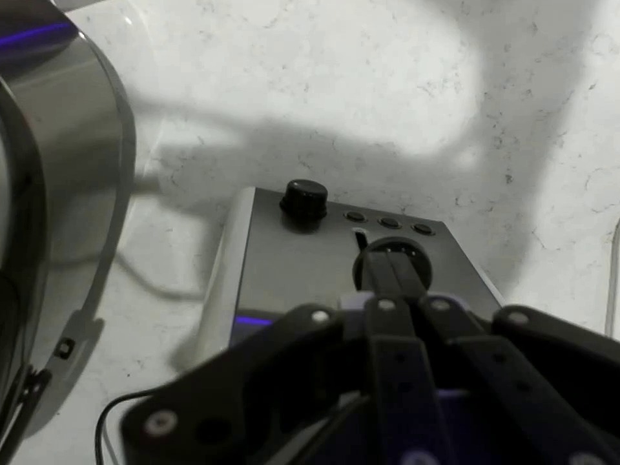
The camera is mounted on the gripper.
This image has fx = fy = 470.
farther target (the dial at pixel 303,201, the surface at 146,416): The dial at pixel 303,201
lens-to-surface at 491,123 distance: 0.324 m
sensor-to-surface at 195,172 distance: 0.328 m
